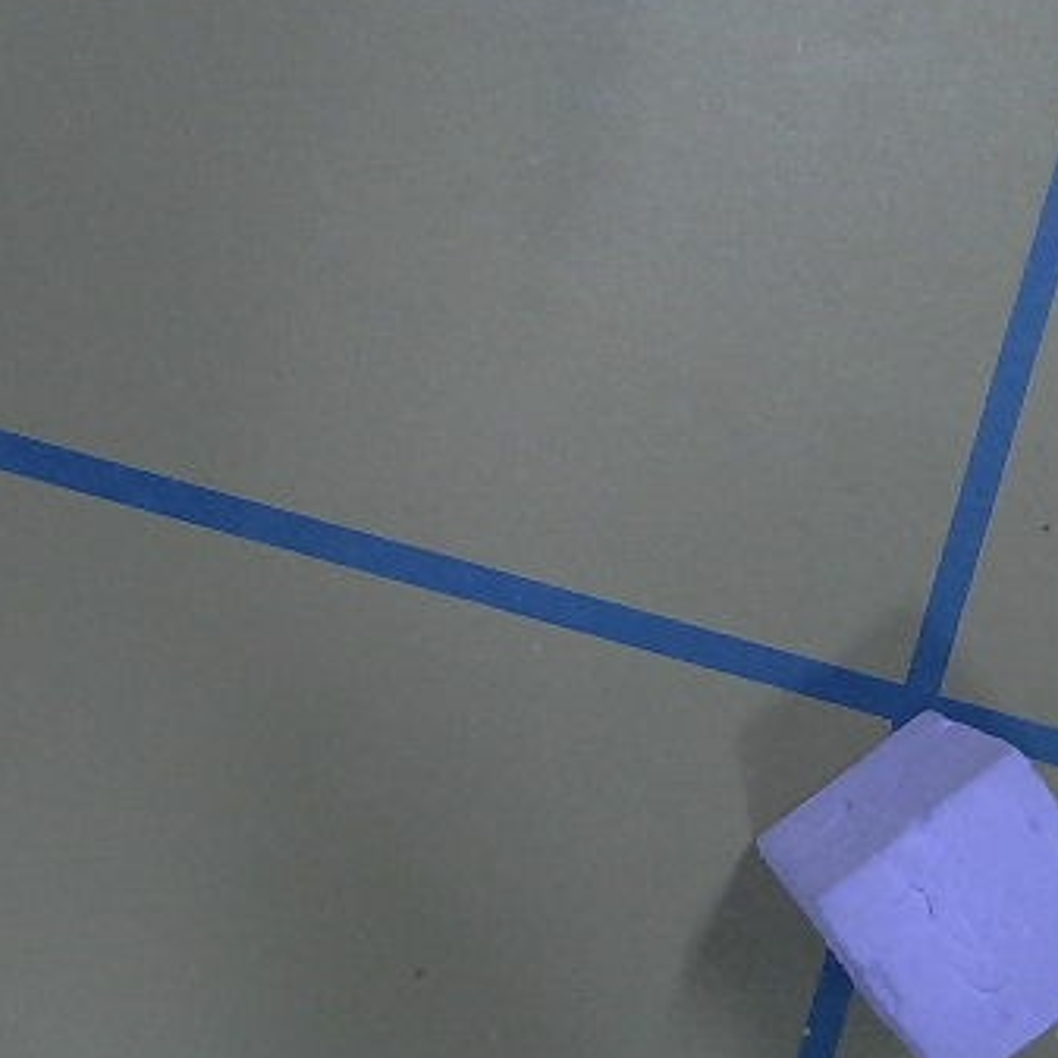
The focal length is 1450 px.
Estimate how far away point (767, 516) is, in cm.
38.8
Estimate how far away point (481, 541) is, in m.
0.382
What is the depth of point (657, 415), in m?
0.385
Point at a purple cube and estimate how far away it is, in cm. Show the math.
Position in the image: (974, 918)
Opposite edges: (861, 764), (1053, 1021)
Apparent size = √((1053 − 861)² + (1021 − 764)²) = 321 px
Real size ≈ 7.5 cm
Depth = focal length × real size ÷ apparent size = 1450 × 7.5 ÷ 321 = 33.9 cm
